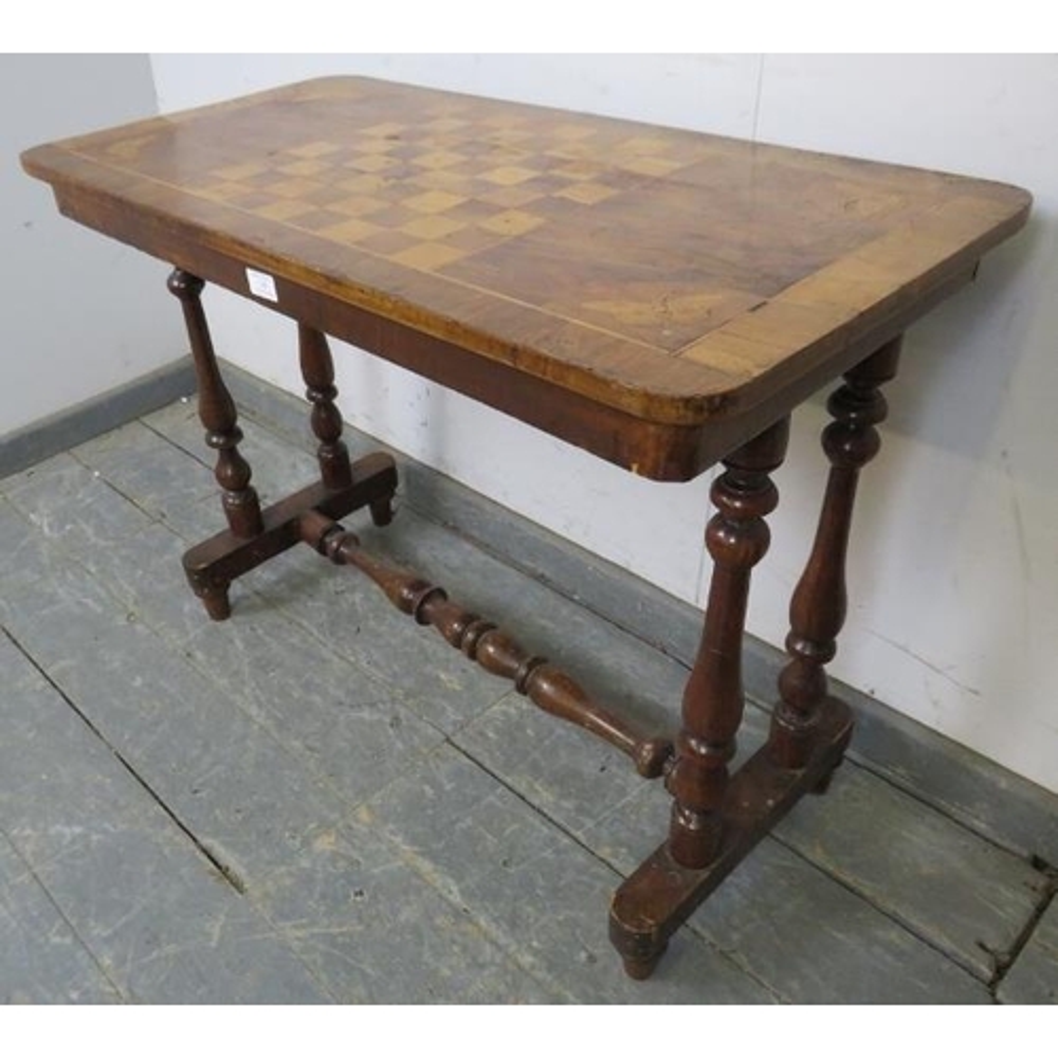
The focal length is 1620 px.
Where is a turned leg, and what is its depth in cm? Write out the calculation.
Pixel: (722, 648)
Endpoints: (684, 864), (781, 420)
Size in pixels = √((781 - 684)² + (864 - 420)²) = 454 px
True size ≈ 42.7 cm
Depth = focal length · true size / size in pixels = 1620 · 42.7 / 454 = 152.4 cm
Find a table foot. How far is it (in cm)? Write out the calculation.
Pixel: (737, 841)
Endpoints: (616, 949), (849, 712)
Size in pixels = √((849 - 616)² + (949 - 712)²) = 332 px
True size ≈ 34.1 cm
Depth = focal length · true size / size in pixels = 1620 · 34.1 / 332 = 166.4 cm
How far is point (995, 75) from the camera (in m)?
1.485
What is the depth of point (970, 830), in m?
1.803
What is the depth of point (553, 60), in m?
1.819
